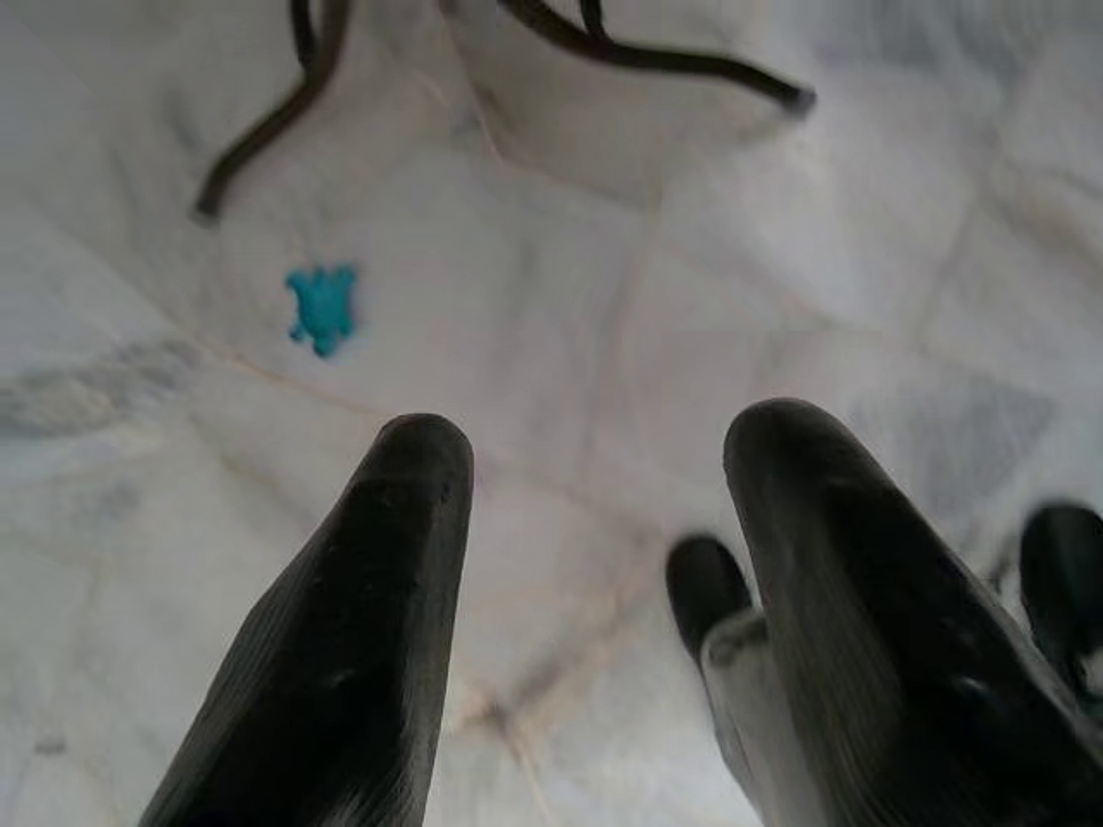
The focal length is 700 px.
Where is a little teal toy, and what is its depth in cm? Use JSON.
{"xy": [323, 292], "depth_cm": 70.1}
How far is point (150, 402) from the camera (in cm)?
73.3
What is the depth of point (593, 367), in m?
0.680
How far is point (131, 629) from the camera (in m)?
0.707
